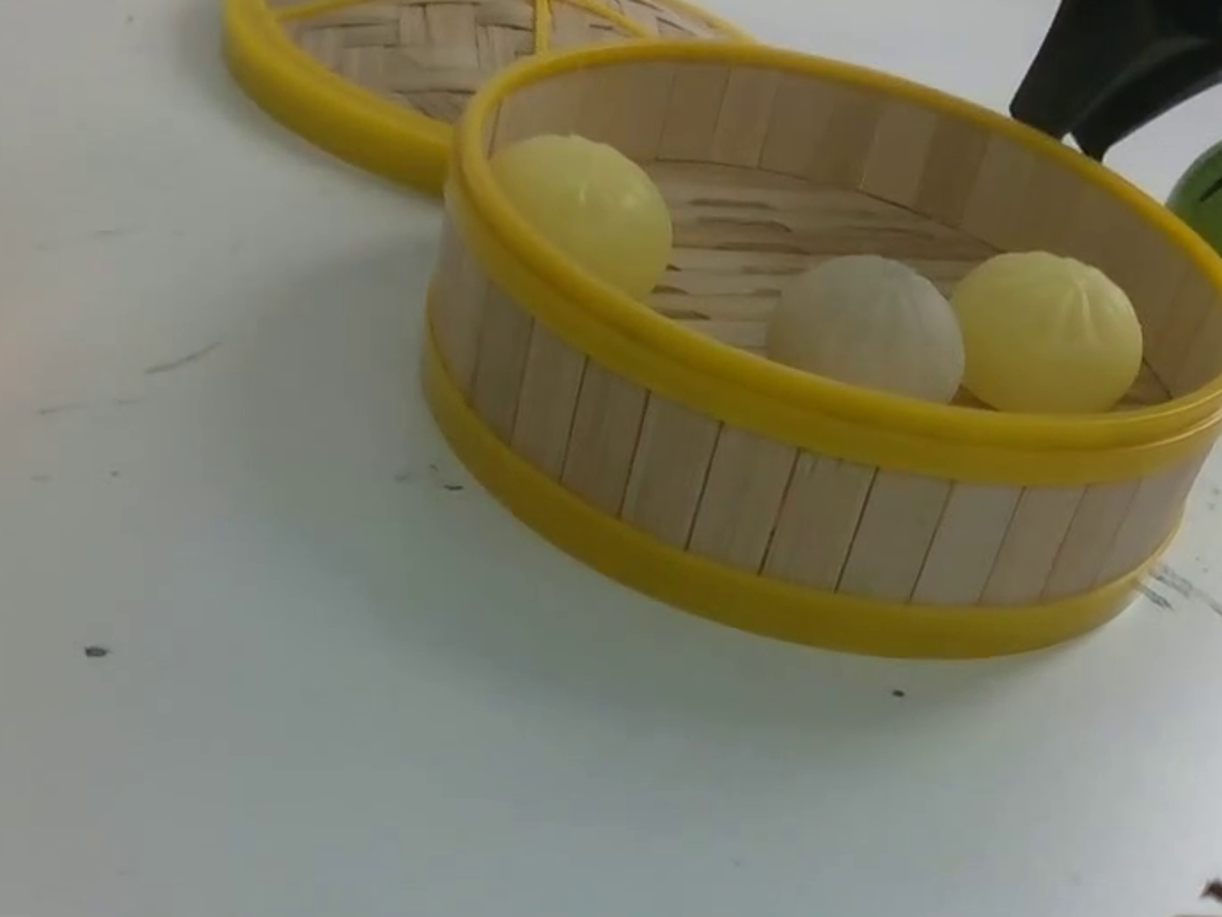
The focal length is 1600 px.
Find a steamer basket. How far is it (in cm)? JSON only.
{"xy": [852, 518], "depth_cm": 36.6}
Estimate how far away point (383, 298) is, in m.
0.467
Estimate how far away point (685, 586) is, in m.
0.384
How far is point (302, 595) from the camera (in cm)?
35.8
